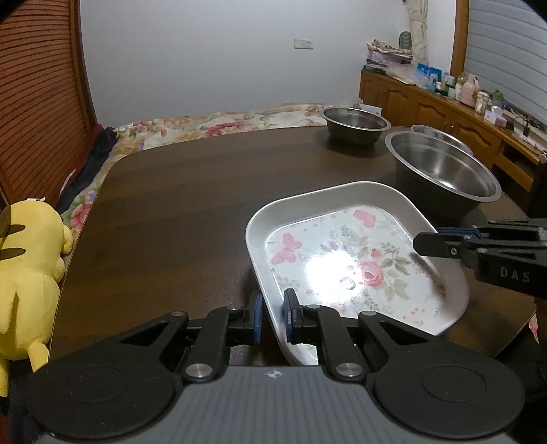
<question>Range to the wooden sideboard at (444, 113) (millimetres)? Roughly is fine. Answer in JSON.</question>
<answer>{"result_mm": 1168}</answer>
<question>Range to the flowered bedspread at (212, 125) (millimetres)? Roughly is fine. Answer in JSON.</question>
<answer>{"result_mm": 1177}</answer>
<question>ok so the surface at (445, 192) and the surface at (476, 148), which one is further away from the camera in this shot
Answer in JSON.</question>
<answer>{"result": "surface at (476, 148)"}</answer>
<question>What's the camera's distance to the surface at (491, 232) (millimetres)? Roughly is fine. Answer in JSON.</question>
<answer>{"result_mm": 156}</answer>
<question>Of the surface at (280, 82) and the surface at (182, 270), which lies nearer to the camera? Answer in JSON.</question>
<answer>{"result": "surface at (182, 270)"}</answer>
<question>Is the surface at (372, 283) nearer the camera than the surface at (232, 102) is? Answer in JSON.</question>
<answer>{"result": true}</answer>
